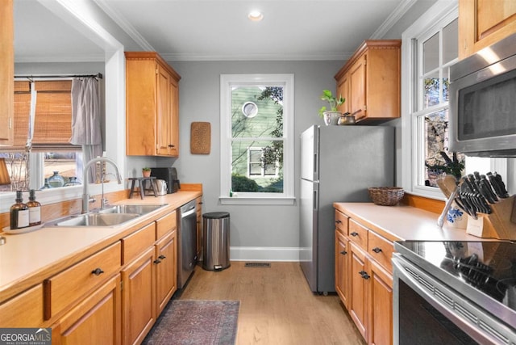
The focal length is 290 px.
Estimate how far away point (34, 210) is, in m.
1.544
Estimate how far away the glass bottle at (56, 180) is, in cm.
278.3
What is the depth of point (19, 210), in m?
1.460
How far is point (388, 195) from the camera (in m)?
2.365
